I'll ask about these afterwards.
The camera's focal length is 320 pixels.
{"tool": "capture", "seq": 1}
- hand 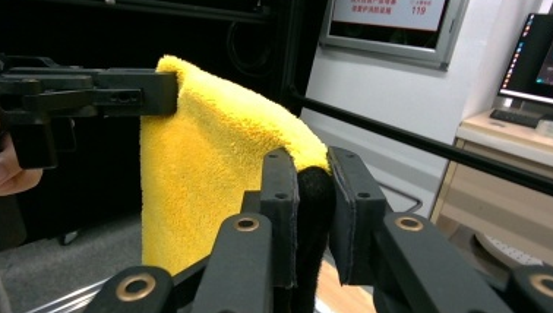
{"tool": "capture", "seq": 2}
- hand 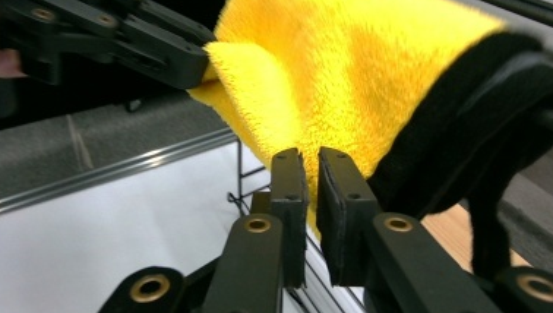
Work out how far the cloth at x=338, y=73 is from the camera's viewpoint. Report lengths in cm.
Estimated at 12.8 cm.
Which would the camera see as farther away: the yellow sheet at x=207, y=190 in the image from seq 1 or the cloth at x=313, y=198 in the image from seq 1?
The yellow sheet lies farther out.
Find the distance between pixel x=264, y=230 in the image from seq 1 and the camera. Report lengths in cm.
Looks like 6.7 cm.
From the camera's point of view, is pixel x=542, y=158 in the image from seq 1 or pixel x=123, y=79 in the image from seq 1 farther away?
The more distant is pixel x=542, y=158 in the image from seq 1.
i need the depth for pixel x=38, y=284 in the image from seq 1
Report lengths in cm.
121.9 cm from the camera.
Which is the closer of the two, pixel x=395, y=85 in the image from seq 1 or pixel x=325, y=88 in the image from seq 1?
Going with pixel x=395, y=85 in the image from seq 1.
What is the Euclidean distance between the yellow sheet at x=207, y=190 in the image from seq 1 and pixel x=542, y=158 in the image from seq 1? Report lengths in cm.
Roughly 126.1 cm in a straight line.
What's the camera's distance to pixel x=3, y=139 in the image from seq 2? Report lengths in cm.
Somewhere near 129.0 cm.
